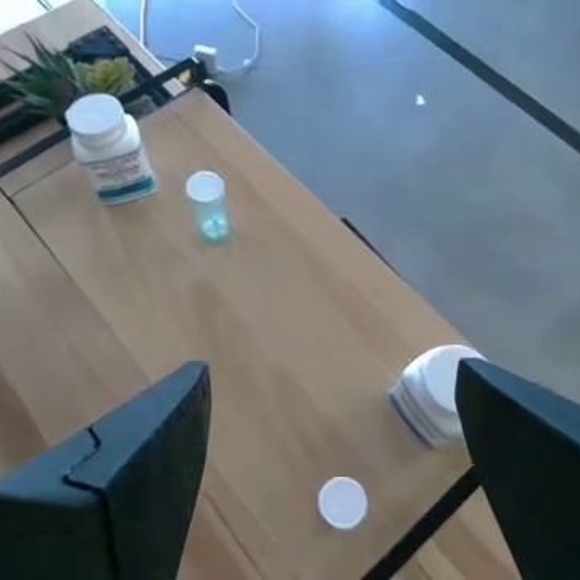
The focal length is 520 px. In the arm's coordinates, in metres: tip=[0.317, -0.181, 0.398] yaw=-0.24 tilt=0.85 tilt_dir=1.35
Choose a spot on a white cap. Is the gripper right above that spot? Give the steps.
White cap: pixel (340, 497)
Spot straight below the gripper: (317, 495)
Gap right in the image ~ 0.013 m
Gap up in the image ~ -0.001 m
Image right, in the arm's axes = (cos(yaw), sin(yaw)) = (cos(-0.24), sin(-0.24)) = (0.971, -0.238)
Image up, in the arm's axes = (-sin(yaw), cos(yaw)) = (0.238, 0.971)
Move = gap right * image right + gap up * image up = 0.013 * (0.971, -0.238) + (-0.001) * (0.238, 0.971) = (0.012, -0.004) m
Goal = tip + move = (0.317, -0.181) + (0.012, -0.004) = (0.329, -0.185) m
Distance to move = sqrt(0.012**2 + (-0.004)**2) = 0.013 m
Lined up (within 0.02 m)? 0.013 < 0.02, so yes
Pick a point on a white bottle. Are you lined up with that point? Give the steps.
White bottle: pixel (108, 150)
Spot straight below the gripper: (317, 495)
Gap right in the image ~ -0.149 m
Gap up in the image ~ 0.231 m
Image right, in the arm's axes = (cos(yaw), sin(yaw)) = (cos(-0.24), sin(-0.24)) = (0.971, -0.238)
Image up, in the arm's axes = (-sin(yaw), cos(yaw)) = (0.238, 0.971)
Move = gap right * image right + gap up * image up = -0.149 * (0.971, -0.238) + 0.231 * (0.238, 0.971) = (-0.090, 0.260) m
Goal = tip + move = (0.317, -0.181) + (-0.090, 0.260) = (0.227, 0.079) m
Distance to move = sqrt((-0.090)**2 + 0.260**2) = 0.275 m
Lined up (within 0.02 m)? 0.275 >= 0.02, so no
